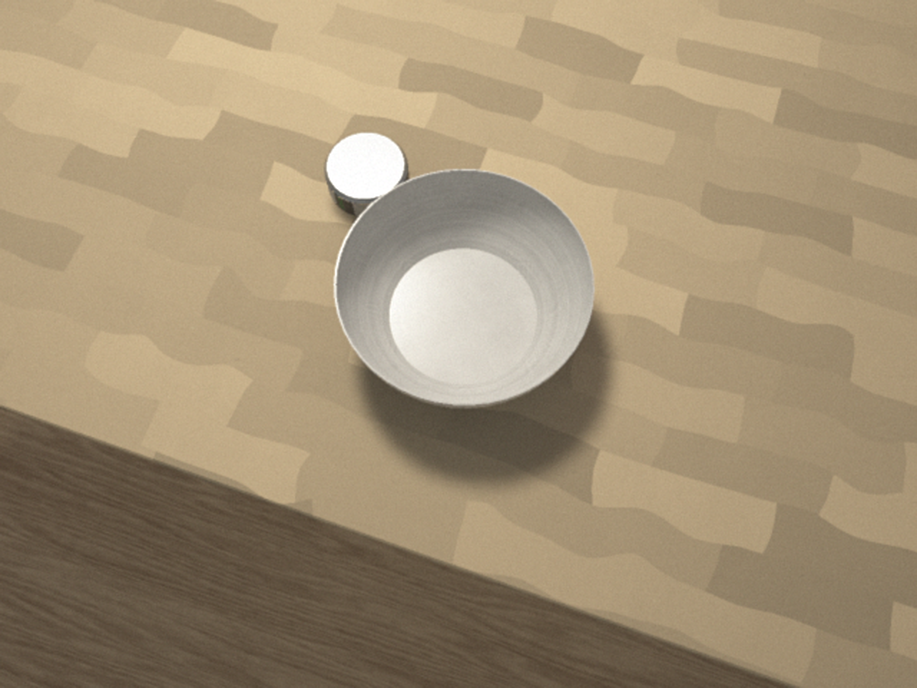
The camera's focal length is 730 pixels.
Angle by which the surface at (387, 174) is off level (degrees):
0
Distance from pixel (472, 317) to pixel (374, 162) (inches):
7.4
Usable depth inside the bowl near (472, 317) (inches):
3.0
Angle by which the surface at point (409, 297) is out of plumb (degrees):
90
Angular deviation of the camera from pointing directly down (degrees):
21
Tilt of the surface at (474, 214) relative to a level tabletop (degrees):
56
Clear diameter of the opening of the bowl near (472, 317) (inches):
8.9
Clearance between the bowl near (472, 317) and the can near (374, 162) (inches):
1.4
